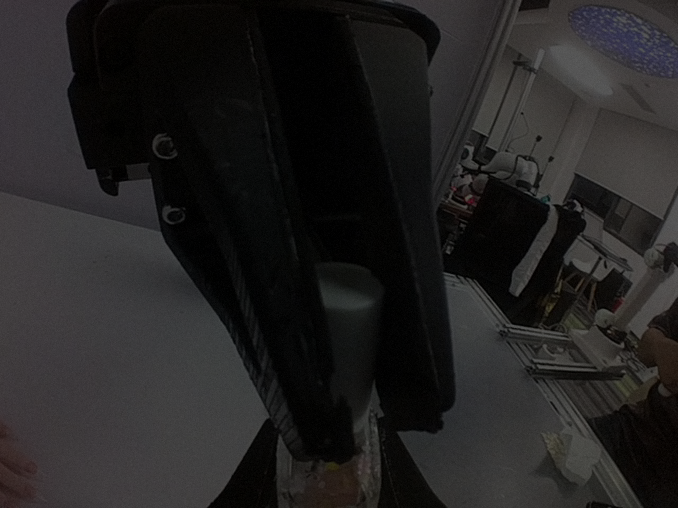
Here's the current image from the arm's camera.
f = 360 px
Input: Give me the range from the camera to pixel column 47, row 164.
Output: 58.2 cm
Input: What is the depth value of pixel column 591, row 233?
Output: 215.2 cm
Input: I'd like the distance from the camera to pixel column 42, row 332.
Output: 34.4 cm
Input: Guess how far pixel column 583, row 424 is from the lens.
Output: 51.2 cm
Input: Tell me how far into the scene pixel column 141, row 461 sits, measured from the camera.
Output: 27.3 cm
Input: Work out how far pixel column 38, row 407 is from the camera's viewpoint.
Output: 26.4 cm
